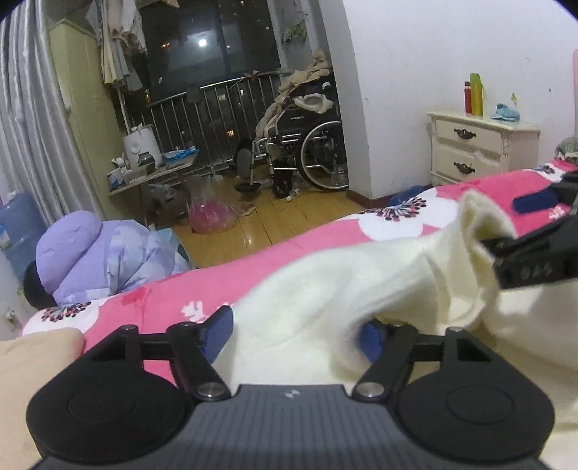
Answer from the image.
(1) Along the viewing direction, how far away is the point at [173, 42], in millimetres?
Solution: 2006 millimetres
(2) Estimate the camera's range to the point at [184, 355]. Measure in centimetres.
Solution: 7.4 centimetres
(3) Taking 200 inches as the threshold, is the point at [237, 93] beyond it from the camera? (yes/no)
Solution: No
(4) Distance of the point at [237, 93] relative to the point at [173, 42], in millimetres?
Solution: 977 millimetres
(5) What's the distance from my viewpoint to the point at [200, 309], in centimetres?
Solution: 30.1 centimetres
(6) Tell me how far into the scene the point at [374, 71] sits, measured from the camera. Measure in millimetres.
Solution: 1086 millimetres
